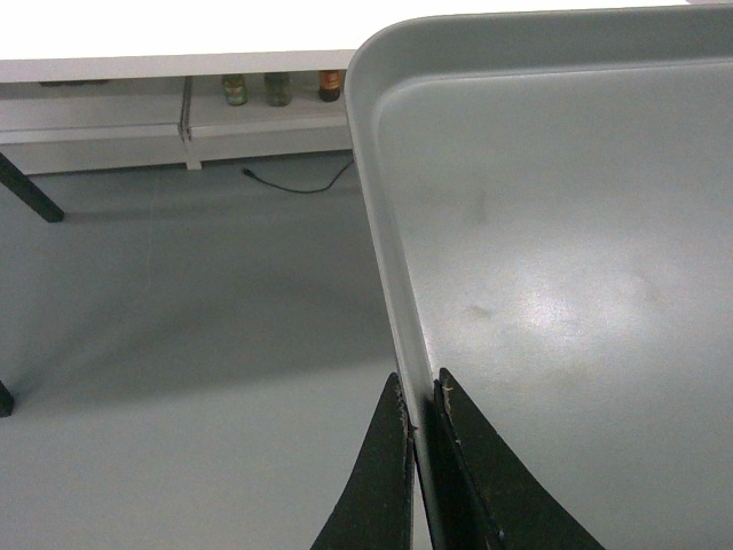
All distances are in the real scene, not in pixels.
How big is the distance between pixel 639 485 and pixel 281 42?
0.453 m

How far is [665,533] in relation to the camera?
93mm

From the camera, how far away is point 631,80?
161mm

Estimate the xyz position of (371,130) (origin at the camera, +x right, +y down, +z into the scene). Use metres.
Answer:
(-0.001, -0.046, 0.138)

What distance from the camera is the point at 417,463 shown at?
8.6 cm

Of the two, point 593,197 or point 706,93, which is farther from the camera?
point 706,93

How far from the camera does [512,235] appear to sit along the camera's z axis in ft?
0.414

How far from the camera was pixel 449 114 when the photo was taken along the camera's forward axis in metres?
0.147

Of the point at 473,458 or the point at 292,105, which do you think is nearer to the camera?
the point at 473,458

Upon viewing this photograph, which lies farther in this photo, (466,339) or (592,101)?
(592,101)

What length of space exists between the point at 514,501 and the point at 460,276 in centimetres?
6.3

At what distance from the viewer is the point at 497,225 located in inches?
5.04

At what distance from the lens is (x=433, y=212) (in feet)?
0.423

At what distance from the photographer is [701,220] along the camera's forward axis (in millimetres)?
133

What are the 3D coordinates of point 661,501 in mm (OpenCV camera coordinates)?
(59, 45, 96)

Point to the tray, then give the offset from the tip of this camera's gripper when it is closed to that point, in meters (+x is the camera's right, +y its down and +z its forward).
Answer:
[550,228], offset (0.040, -0.038, 0.028)

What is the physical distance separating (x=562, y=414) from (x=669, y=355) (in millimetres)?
33

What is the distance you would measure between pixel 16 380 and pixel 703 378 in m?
1.218
